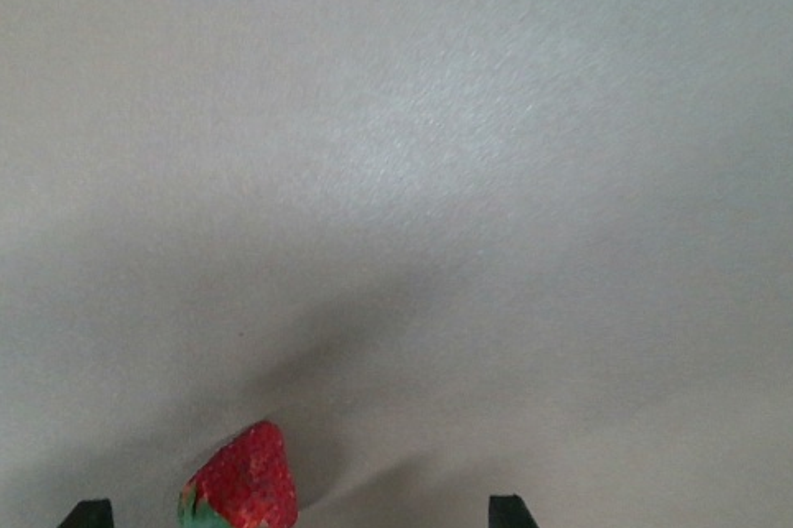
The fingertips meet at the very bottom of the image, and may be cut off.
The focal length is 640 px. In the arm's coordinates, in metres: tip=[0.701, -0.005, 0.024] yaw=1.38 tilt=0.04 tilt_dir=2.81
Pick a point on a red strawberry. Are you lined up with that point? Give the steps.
Red strawberry: pixel (239, 500)
Where the gripper would land: (307, 465)
Error right in the picture ~ -0.017 m
Error up in the picture ~ 0.001 m
Picture right, in the arm's axes = (cos(yaw), sin(yaw)) = (cos(1.38), sin(1.38)) = (0.190, 0.982)
Picture up, in the arm's axes = (-sin(yaw), cos(yaw)) = (-0.982, 0.190)
Move = error right * picture right + error up * picture up = -0.017 * (0.190, 0.982) + 0.001 * (-0.982, 0.190) = (-0.004, -0.017) m
Goal = tip + move = (0.701, -0.005) + (-0.004, -0.017) = (0.697, -0.022) m
Length of the move = sqrt((-0.004)**2 + (-0.017)**2) = 0.017 m
Lined up (within 0.02 m)? 0.017 < 0.02, so yes
